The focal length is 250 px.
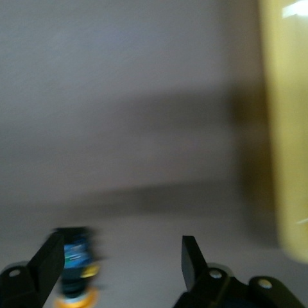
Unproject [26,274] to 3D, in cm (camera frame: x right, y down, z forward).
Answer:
(-5.7, 5.4, 10.7)

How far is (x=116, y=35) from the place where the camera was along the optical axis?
0.615ft

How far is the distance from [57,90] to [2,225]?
0.481 feet

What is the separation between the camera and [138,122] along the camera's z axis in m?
0.208

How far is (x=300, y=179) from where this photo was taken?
0.738 ft

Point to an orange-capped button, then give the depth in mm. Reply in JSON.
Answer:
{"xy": [75, 263], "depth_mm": 216}

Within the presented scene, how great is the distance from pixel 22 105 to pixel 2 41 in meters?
0.050

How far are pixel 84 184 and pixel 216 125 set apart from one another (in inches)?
5.02

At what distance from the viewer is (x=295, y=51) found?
19.2 cm

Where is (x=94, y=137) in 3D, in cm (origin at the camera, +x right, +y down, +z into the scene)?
(-5.2, -1.5, 21.1)

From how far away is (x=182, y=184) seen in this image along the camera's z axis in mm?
226

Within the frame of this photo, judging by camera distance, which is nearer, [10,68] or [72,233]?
[10,68]

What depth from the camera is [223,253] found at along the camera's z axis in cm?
25.0

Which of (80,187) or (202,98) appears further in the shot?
(80,187)

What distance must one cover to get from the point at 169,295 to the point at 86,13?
27.8 cm

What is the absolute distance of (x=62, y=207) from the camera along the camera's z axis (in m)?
0.231

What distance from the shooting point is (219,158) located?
0.219 metres

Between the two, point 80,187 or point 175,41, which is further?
point 80,187
